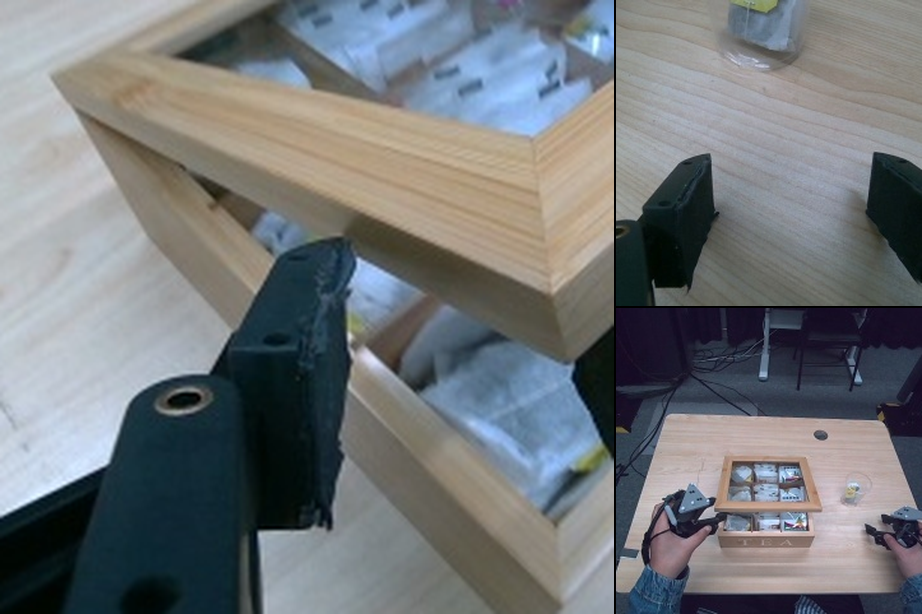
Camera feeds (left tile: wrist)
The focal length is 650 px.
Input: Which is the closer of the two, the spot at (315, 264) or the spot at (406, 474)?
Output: The spot at (315, 264)
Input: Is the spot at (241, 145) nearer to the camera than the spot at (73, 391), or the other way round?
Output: The spot at (241, 145)
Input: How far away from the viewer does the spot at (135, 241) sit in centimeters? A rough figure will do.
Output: 31 cm
